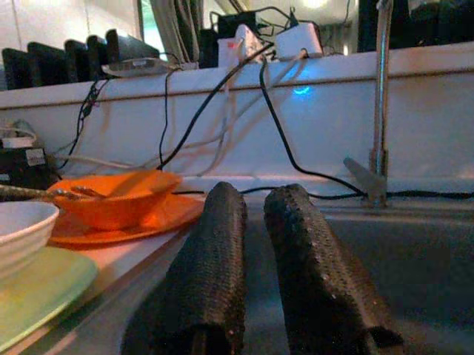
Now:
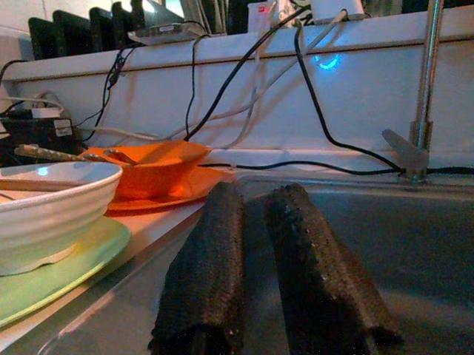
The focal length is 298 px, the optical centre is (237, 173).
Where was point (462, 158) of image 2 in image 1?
[417, 182]
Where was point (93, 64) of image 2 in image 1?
[67, 95]
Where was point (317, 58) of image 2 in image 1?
[282, 90]
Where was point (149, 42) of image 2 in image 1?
[122, 75]
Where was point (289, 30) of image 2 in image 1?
[256, 66]
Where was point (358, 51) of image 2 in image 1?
[319, 85]
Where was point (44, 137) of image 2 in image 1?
[15, 168]
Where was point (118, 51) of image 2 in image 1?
[93, 82]
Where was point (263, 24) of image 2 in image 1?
[232, 59]
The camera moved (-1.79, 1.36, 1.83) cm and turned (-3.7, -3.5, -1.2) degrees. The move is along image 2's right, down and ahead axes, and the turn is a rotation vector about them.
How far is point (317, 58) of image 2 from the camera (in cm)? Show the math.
Same point in image 1: (282, 90)
Lens distortion: small
Without the rotation = (282, 90) rotated by (3.7, 3.5, 1.2) degrees = (304, 69)
Shift in x = 304 - 317 = -13 px
Pixels from centre = 304 - 237 = 67 px
Depth = (focal length * move right - pixels from centre * move ahead) / shift = (298 * (-1.79) - 67 * 1.83) / (-13) = (-533.42 - 122.61) / (-13) = -656.03 / (-13) = 50.5 cm
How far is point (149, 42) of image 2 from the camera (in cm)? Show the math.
Same point in image 1: (122, 75)
Lens distortion: small
Without the rotation = (122, 75) rotated by (3.7, 3.5, 1.2) degrees = (142, 53)
Shift in y = 53 - 42 = 11 px
Pixels from centre = 53 - 173 = -120 px
Depth = (focal length * move down - pixels from centre * move ahead) / shift = (298 * 1.36 - (-120) * 1.83) / 11 = (405.28 - (-219.6)) / 11 = 624.88 / 11 = 56.8 cm
